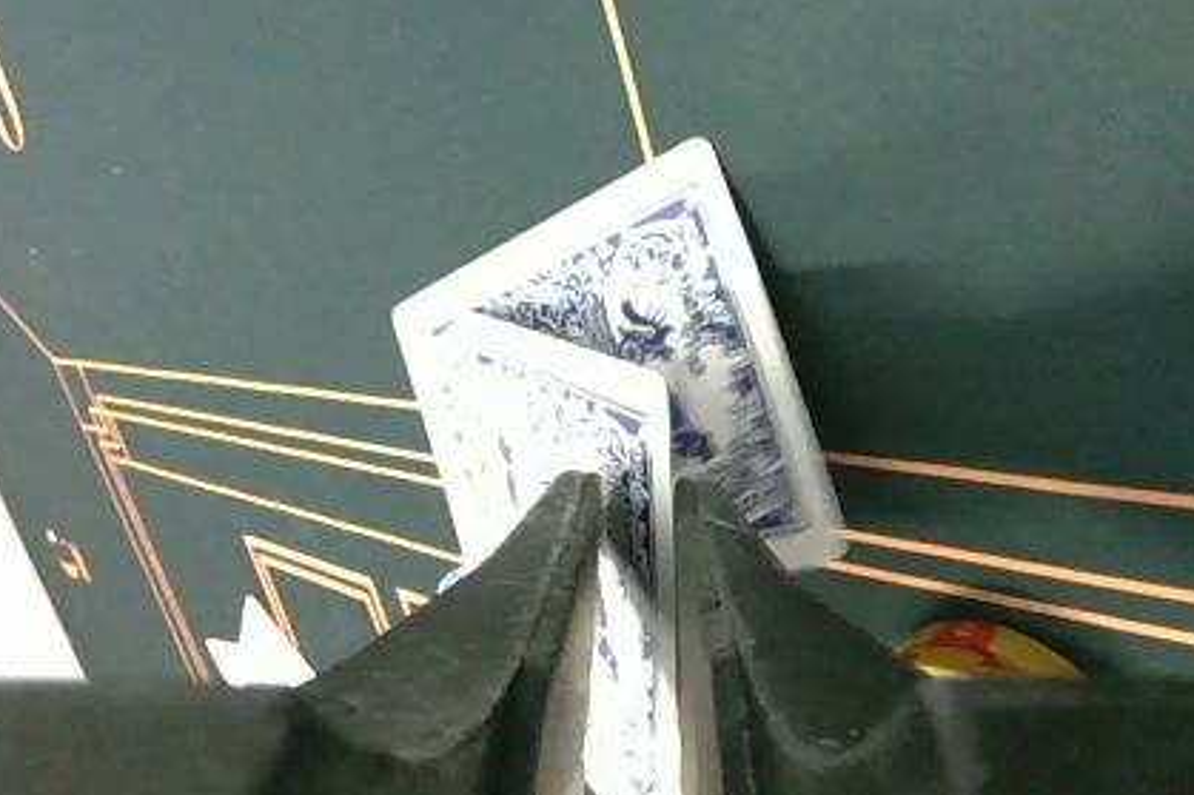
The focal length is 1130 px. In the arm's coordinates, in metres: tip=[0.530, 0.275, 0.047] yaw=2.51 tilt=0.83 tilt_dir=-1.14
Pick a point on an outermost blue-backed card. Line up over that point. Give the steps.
Outermost blue-backed card: at (528, 408)
Spot straight below the gripper: (743, 431)
Error right in the image ~ -0.034 m
Error up in the image ~ -0.006 m, ignoring height (the point only appears above the landing spot because of the viewpoint)
Image right, in the arm's axes = (cos(yaw), sin(yaw)) = (cos(2.51), sin(2.51)) = (-0.807, 0.590)
Image up, in the arm's axes = (-sin(yaw), cos(yaw)) = (-0.590, -0.807)
Move = error right * image right + error up * image up = -0.034 * (-0.807, 0.590) + (-0.006) * (-0.590, -0.807) = (0.031, -0.015) m
Goal = tip + move = (0.530, 0.275) + (0.031, -0.015) = (0.561, 0.260) m
Distance to move = sqrt(0.031**2 + (-0.015)**2) = 0.034 m
Lined up to begin with (within 0.02 m)? 0.034 >= 0.02, so no
